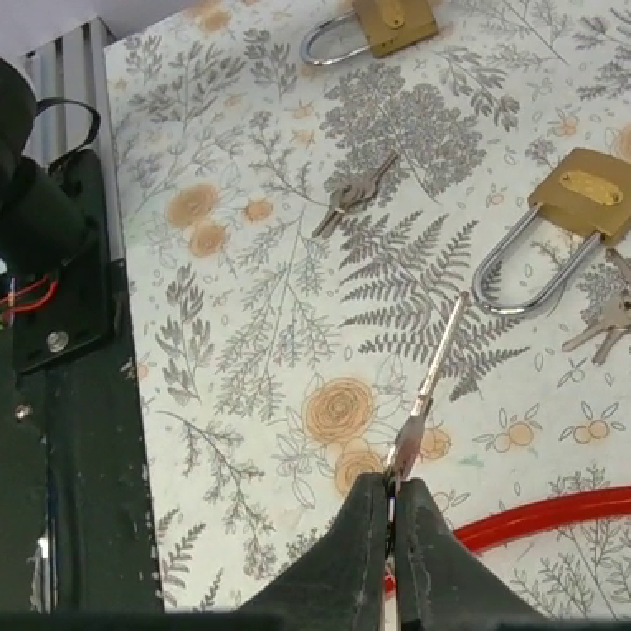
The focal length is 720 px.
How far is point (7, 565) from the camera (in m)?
0.39
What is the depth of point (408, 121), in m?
0.48
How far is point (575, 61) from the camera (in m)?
0.46
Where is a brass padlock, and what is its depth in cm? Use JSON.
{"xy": [593, 197], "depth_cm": 38.9}
